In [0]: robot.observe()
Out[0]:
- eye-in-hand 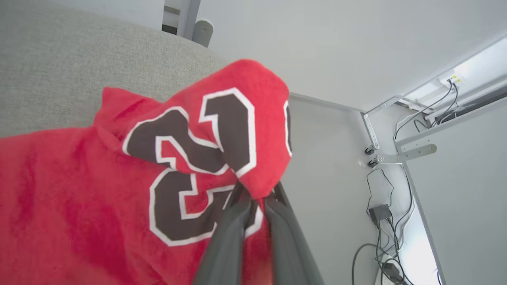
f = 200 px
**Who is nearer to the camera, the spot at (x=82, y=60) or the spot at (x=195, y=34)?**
Closer: the spot at (x=82, y=60)

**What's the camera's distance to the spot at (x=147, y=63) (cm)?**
Around 27.1 cm.

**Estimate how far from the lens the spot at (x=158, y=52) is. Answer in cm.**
Roughly 28.0 cm.

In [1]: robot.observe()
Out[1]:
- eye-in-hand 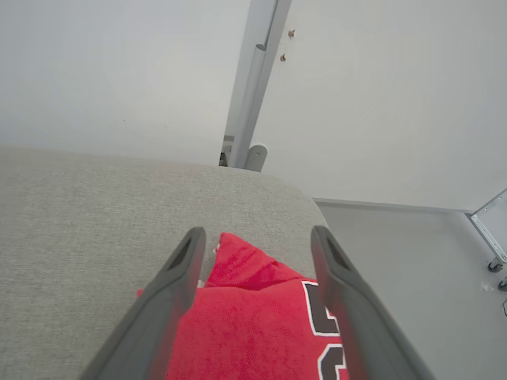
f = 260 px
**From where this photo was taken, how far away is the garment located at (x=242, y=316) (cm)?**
The depth is 20.2 cm.

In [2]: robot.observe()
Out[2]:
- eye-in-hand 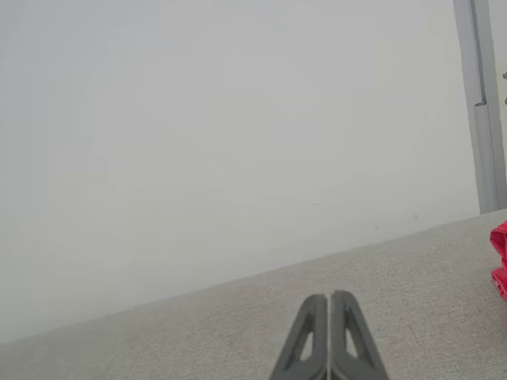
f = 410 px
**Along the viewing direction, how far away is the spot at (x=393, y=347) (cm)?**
Its depth is about 28.8 cm.

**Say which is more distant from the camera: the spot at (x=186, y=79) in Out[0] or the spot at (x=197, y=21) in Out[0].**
Farther: the spot at (x=197, y=21) in Out[0]

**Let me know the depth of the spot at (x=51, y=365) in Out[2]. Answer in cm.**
Somewhere near 46.3 cm.

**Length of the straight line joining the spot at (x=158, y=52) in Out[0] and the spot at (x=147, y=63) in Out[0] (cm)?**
The distance is about 2.4 cm.

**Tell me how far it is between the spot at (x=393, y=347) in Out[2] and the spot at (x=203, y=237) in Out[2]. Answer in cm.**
Estimated: 44.7 cm.

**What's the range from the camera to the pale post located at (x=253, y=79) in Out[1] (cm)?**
Somewhere near 50.1 cm.

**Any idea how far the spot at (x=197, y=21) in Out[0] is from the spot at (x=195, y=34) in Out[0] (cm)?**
Close to 3.3 cm.

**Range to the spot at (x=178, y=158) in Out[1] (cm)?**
Depth: 52.0 cm.

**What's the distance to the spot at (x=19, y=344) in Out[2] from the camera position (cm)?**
Around 57.4 cm.

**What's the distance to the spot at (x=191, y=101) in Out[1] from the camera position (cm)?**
43.6 cm or so.

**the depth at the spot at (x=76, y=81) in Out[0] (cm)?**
21.0 cm, roughly.

